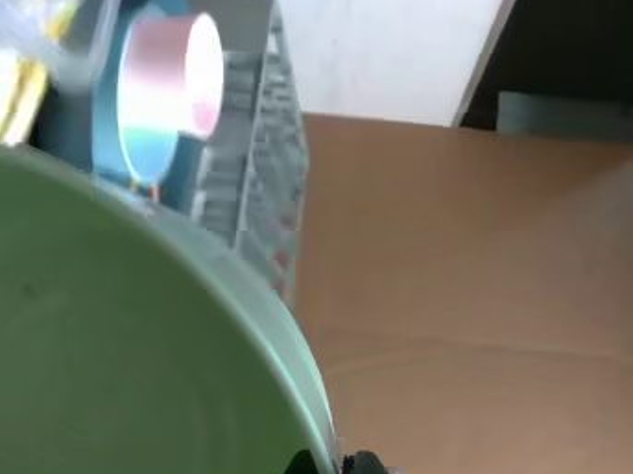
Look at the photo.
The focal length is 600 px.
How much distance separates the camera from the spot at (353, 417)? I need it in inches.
43.4 inches

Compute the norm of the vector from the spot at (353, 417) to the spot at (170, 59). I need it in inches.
34.4 inches

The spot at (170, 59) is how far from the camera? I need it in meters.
0.365 meters

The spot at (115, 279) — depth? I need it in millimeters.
112 millimeters

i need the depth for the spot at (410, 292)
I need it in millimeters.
1148 millimeters

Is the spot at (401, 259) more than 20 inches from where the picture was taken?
yes

